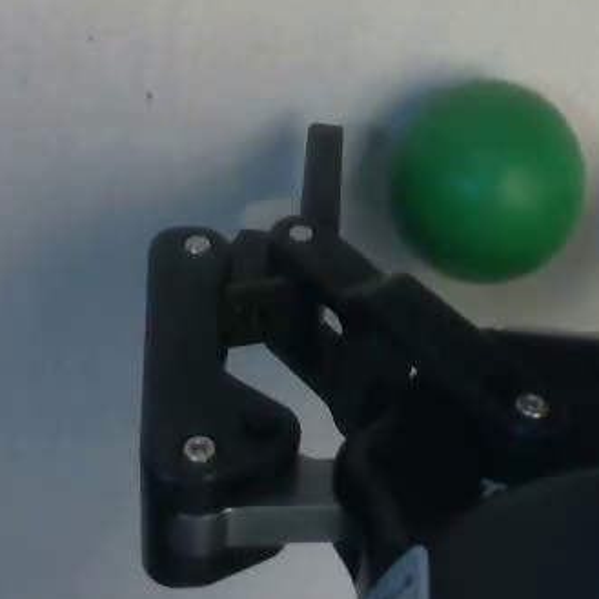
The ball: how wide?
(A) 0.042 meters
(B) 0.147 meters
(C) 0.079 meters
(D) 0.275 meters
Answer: (A)
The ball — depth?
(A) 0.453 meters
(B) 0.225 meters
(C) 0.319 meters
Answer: (B)
